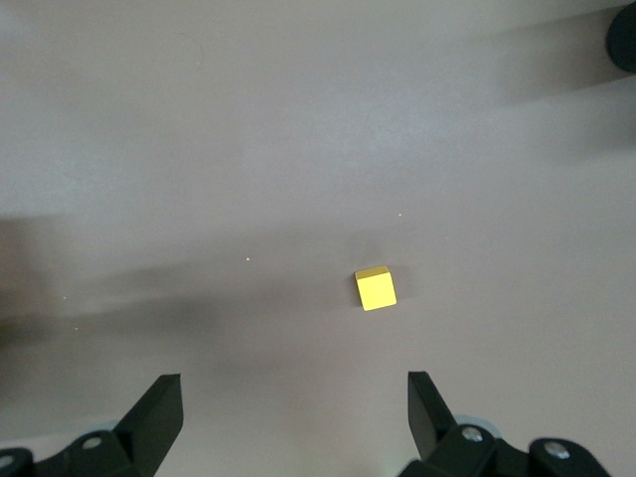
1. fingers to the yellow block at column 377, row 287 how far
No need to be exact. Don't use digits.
sixteen inches
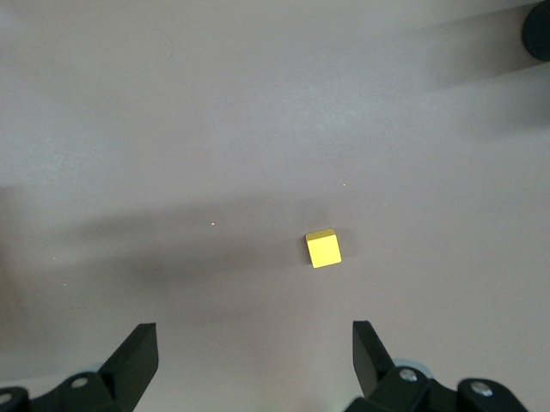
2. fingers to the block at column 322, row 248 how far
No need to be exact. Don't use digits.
sixteen inches
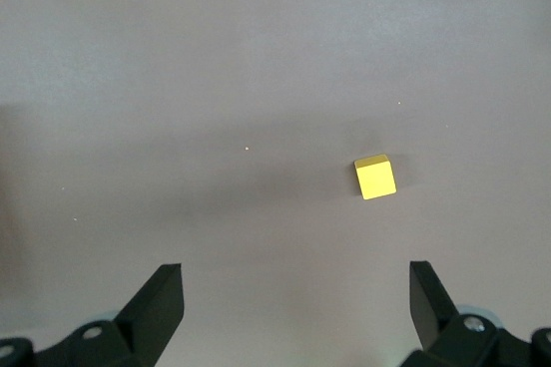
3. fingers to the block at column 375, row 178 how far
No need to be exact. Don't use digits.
sixteen inches
